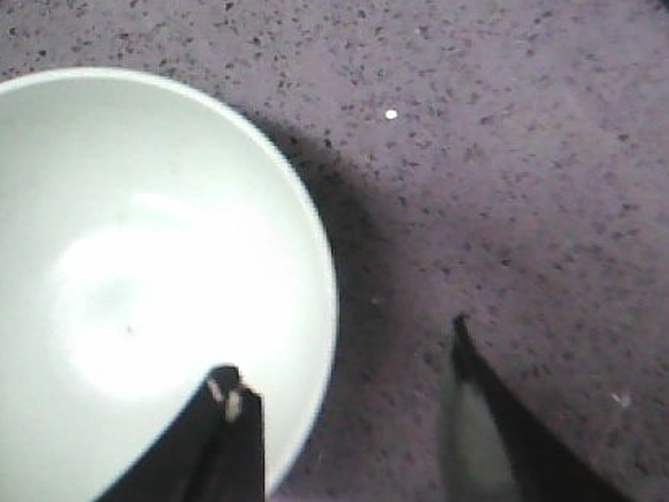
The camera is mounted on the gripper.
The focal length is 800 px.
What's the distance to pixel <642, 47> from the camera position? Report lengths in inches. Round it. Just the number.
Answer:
10
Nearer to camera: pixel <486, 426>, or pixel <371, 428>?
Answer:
pixel <486, 426>
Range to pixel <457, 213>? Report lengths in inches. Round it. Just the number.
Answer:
10
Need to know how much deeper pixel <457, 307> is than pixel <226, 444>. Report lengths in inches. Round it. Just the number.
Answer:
6
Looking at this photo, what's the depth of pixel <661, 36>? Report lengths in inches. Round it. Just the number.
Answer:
10
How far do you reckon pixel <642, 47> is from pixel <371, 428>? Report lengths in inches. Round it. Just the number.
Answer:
6
